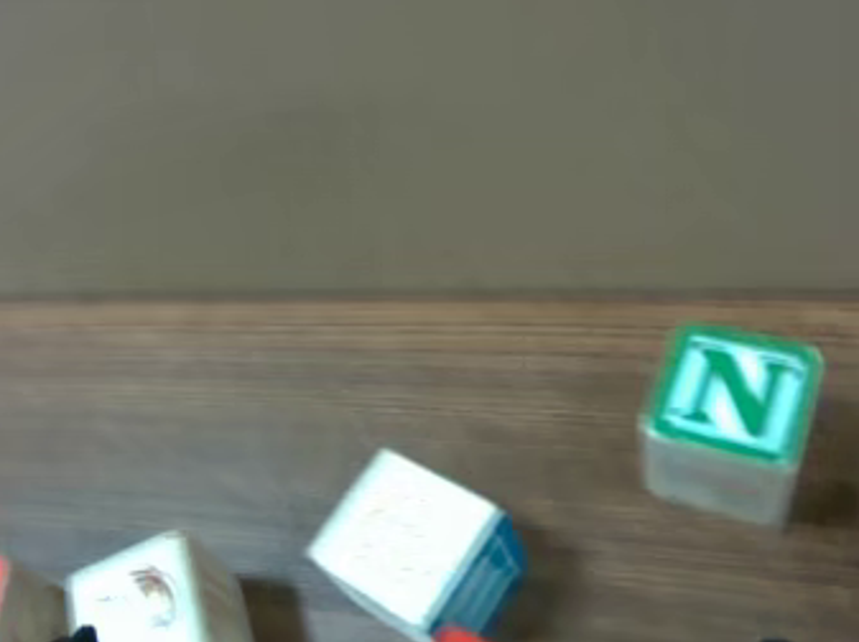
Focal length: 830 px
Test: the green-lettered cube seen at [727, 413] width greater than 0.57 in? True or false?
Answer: True
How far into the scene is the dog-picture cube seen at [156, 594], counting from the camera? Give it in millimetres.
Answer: Its depth is about 179 mm.
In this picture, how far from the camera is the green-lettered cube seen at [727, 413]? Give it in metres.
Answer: Roughly 0.167 m.
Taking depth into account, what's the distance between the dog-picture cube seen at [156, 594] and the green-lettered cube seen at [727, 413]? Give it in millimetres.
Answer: Roughly 126 mm.
